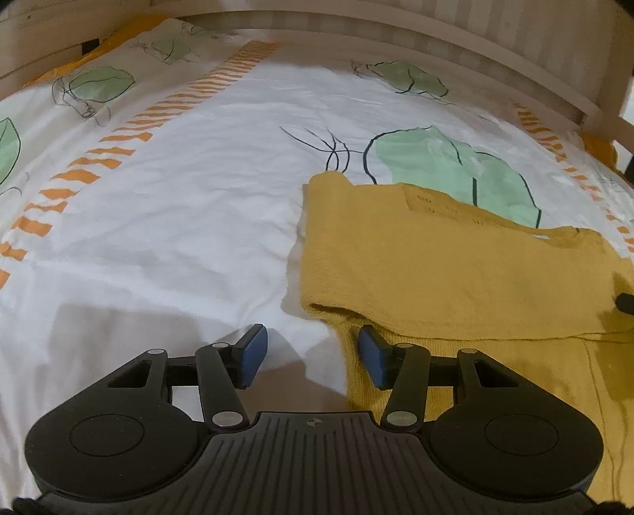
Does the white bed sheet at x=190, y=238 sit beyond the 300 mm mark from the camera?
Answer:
no
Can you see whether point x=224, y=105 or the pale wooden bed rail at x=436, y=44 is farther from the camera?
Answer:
the pale wooden bed rail at x=436, y=44
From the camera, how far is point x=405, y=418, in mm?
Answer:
61 mm
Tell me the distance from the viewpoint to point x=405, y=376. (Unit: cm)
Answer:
8.1 cm
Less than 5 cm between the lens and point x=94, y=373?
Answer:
no
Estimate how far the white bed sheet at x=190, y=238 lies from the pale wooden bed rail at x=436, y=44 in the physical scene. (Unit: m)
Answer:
1.024 m
